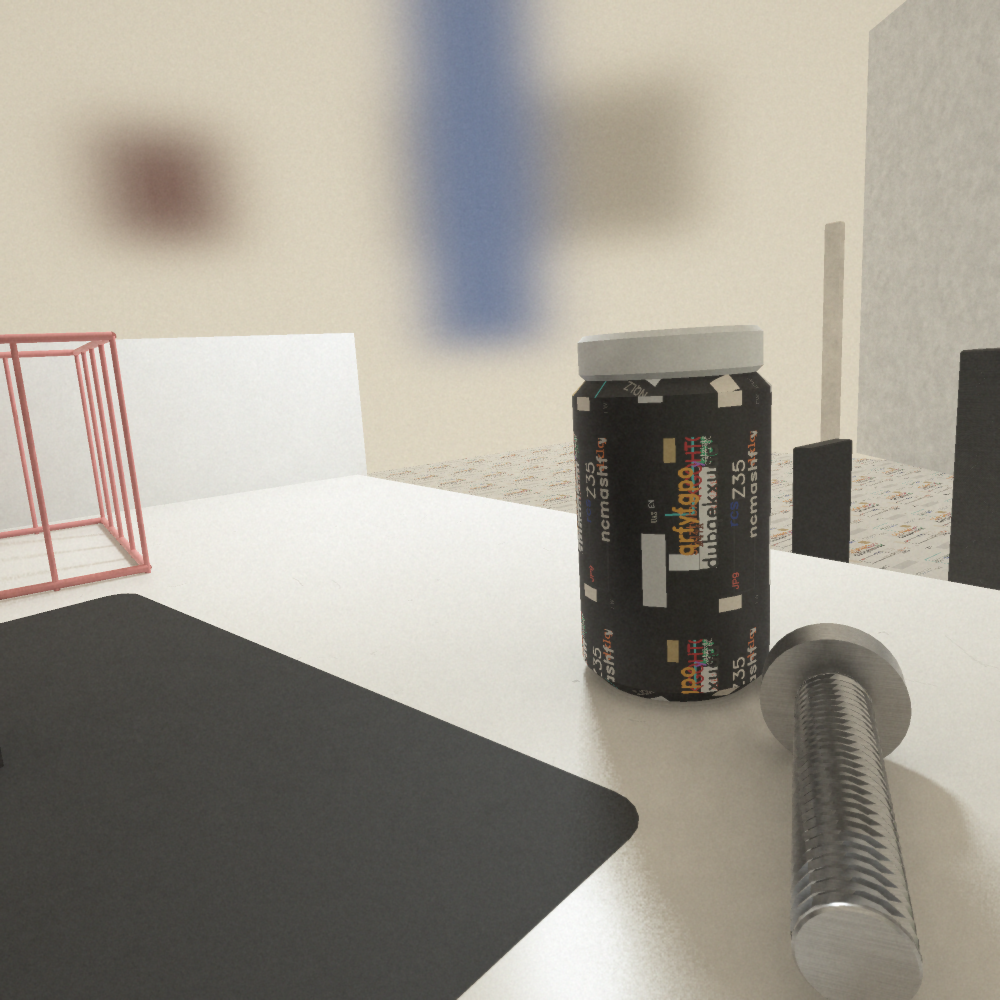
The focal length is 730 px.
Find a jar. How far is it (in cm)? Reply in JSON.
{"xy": [674, 509], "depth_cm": 23.1}
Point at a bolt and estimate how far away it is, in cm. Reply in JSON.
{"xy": [844, 811], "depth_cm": 14.0}
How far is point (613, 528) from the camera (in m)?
0.242
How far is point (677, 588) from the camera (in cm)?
23.6
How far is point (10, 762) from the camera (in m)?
0.235
